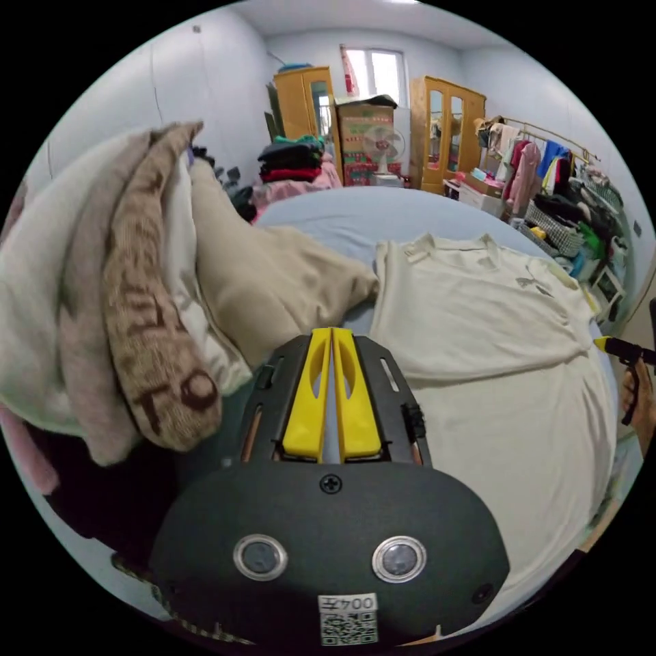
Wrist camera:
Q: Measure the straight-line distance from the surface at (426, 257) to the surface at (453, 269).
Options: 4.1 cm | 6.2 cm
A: 6.2 cm
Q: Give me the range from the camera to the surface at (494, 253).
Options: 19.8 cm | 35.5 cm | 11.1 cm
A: 35.5 cm
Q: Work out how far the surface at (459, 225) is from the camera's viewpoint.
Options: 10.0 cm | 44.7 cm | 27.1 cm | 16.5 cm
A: 44.7 cm
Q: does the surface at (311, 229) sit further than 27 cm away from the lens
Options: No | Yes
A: Yes
